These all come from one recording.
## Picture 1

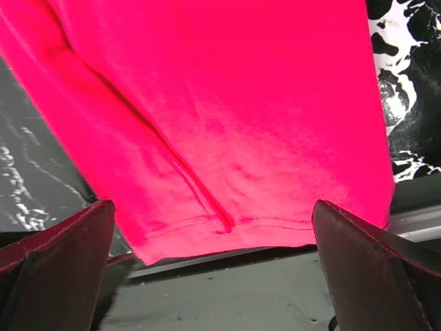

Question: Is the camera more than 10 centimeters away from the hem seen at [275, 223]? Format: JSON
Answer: {"estimate": true}

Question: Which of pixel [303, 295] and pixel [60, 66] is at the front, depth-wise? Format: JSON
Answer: {"estimate": "pixel [60, 66]"}

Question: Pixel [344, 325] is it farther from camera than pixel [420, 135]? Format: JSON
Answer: {"estimate": false}

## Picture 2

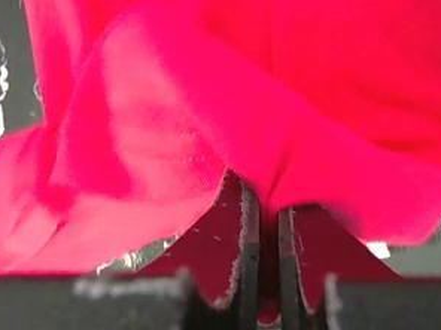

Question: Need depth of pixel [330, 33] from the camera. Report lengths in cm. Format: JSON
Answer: {"estimate_cm": 26.1}

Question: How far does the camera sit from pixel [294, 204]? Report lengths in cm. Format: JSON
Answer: {"estimate_cm": 11.6}

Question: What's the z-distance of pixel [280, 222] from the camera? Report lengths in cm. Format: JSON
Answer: {"estimate_cm": 10.5}

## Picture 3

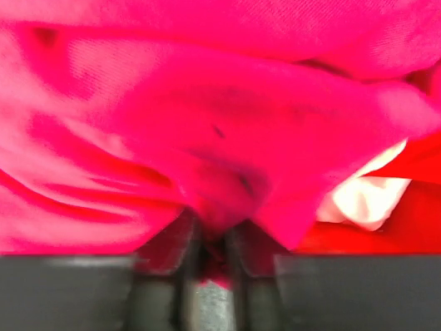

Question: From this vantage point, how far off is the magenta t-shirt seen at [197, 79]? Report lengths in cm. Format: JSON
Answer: {"estimate_cm": 9.8}

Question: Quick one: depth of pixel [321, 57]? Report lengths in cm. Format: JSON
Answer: {"estimate_cm": 10.4}

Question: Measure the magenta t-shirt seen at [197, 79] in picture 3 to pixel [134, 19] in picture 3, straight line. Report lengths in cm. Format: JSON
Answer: {"estimate_cm": 2.4}

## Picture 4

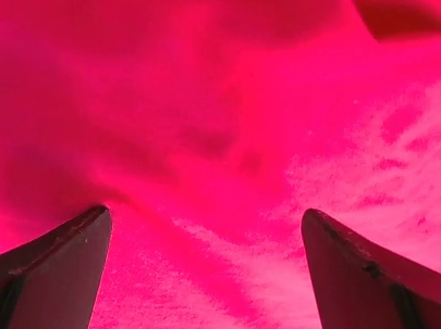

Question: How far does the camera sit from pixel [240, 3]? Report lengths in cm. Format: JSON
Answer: {"estimate_cm": 12.2}

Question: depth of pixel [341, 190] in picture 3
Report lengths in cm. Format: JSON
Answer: {"estimate_cm": 21.8}

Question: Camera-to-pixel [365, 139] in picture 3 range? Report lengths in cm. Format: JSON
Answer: {"estimate_cm": 12.1}

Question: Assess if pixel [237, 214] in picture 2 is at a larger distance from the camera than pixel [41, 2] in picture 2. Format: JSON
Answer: {"estimate": false}

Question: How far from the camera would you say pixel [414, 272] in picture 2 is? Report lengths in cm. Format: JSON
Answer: {"estimate_cm": 29.0}

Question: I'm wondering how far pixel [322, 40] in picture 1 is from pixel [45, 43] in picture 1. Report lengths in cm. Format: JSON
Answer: {"estimate_cm": 17.2}

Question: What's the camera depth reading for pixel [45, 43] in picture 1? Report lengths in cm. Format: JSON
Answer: {"estimate_cm": 22.4}

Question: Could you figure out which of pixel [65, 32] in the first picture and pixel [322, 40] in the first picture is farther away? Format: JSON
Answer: {"estimate": "pixel [65, 32] in the first picture"}

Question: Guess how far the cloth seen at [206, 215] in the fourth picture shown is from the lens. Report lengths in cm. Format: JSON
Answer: {"estimate_cm": 16.5}

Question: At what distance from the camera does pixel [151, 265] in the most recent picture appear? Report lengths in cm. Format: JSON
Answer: {"estimate_cm": 17.0}

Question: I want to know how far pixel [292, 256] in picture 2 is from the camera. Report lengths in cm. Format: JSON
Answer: {"estimate_cm": 9.2}

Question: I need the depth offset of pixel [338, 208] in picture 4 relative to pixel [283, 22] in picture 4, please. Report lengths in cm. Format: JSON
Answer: {"estimate_cm": 6.0}

